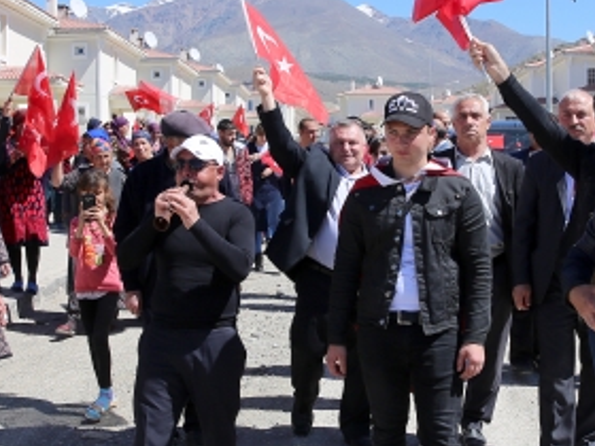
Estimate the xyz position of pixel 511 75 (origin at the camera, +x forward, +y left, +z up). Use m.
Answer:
(5.14, -1.03, 0.71)

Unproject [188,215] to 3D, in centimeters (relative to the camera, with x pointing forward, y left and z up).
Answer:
(476, 48, 3)

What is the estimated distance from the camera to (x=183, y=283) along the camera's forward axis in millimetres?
4946

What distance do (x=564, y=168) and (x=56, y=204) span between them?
19.4 metres

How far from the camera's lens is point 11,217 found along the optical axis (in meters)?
11.7

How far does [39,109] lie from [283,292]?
4.32m

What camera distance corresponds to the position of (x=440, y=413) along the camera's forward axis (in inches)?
181

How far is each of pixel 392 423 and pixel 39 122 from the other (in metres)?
7.09

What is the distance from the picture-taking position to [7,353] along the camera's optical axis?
17.1 feet

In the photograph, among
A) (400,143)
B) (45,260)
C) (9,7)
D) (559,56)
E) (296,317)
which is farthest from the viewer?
(559,56)

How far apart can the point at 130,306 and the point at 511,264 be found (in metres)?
2.17

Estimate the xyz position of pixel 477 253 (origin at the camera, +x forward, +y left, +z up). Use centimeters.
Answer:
(473, -80, -14)

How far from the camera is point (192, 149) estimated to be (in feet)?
16.3

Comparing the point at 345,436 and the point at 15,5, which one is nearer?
the point at 345,436

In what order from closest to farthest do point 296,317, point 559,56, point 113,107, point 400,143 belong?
1. point 400,143
2. point 296,317
3. point 113,107
4. point 559,56

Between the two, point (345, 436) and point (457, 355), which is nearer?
point (457, 355)

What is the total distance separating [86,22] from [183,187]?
5195 centimetres

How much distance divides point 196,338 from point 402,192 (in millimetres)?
1176

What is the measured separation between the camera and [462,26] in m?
6.07

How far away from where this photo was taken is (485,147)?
21.7 ft

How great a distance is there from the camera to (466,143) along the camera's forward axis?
6470mm

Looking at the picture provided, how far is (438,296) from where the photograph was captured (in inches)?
181
